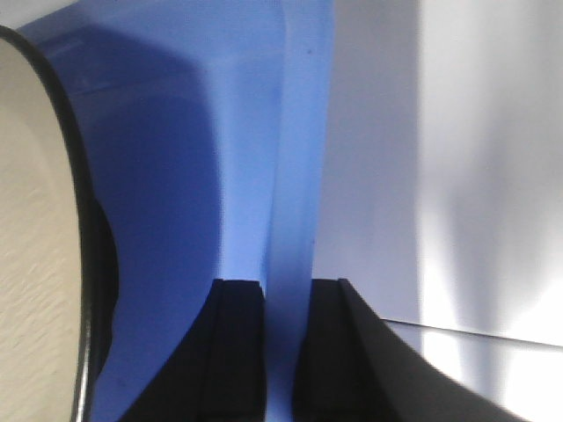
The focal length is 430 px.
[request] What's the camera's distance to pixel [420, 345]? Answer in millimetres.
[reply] 189 mm
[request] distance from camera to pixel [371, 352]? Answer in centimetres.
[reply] 7.4 cm
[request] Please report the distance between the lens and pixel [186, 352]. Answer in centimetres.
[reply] 7.5 cm
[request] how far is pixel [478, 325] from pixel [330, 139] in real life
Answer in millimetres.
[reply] 102 mm
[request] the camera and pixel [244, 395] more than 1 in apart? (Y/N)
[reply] Y
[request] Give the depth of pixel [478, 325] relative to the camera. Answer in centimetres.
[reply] 18.1 cm
